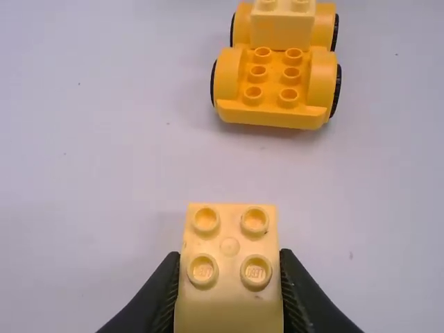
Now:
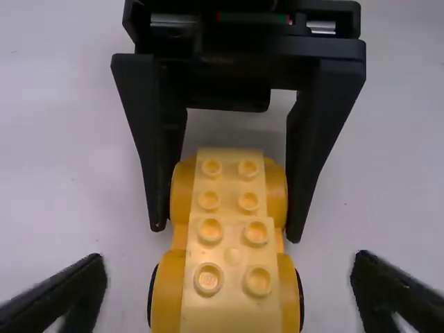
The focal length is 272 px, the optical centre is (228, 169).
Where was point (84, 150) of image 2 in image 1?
[167, 24]
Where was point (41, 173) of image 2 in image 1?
[135, 37]
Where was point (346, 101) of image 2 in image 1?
moved
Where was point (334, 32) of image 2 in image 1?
out of view
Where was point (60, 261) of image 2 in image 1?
[148, 82]
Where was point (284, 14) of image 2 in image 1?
out of view
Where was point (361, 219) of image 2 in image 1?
[412, 68]
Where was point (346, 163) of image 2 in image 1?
[401, 32]
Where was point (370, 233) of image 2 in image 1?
[420, 77]
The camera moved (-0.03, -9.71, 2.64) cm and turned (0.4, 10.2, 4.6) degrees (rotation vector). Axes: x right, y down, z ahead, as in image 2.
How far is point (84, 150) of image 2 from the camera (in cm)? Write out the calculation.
Same point in image 1: (167, 24)
Lens distortion: small
Corrected for the turn = (167, 24) rotated by (-0.4, -10.2, -4.6) degrees = (101, 25)
Disparity in y = 25 - 150 = -125 px
Pixels from centre = 25 - 169 = -144 px
Depth = (focal length * move down - pixels from centre * move ahead) / disparity = (272 * (-9.71) - (-144) * 2.64) / (-125) = (-2641.12 - (-380.16)) / (-125) = -2260.96 / (-125) = 18.1 cm
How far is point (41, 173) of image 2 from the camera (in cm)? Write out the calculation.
Same point in image 1: (135, 37)
Lens distortion: small
Corrected for the turn = (135, 37) rotated by (-0.4, -10.2, -4.6) degrees = (66, 39)
Disparity in y = 39 - 173 = -134 px
Pixels from centre = 39 - 169 = -130 px
Depth = (focal length * move down - pixels from centre * move ahead) / disparity = (272 * (-9.71) - (-130) * 2.64) / (-134) = (-2641.12 - (-343.2)) / (-134) = -2297.92 / (-134) = 17.1 cm
